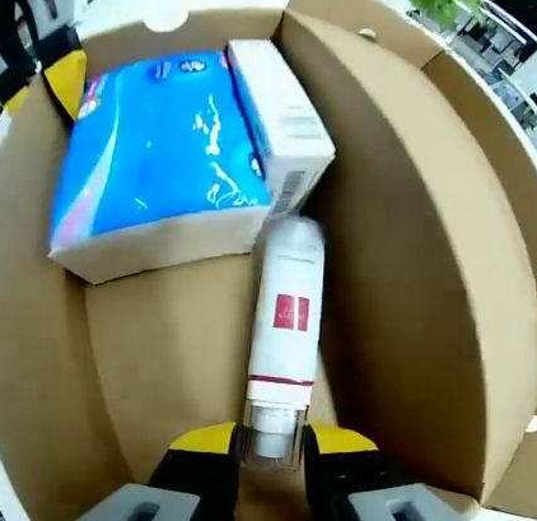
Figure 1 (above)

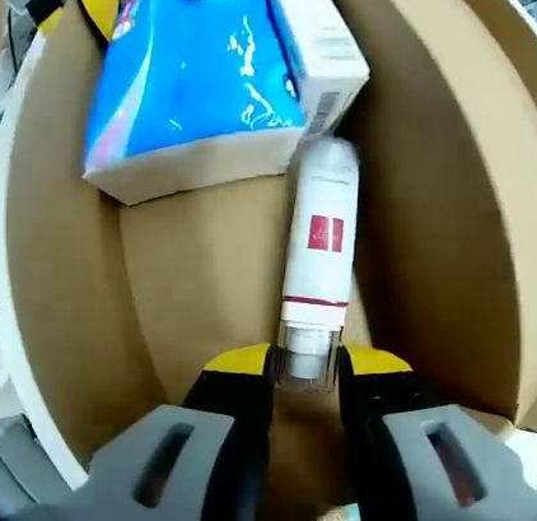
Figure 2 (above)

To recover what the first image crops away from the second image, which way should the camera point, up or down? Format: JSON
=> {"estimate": "down"}
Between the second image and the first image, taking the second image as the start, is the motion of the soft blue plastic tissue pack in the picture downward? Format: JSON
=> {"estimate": "yes"}
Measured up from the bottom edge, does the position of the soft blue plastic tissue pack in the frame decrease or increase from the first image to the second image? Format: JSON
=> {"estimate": "increase"}
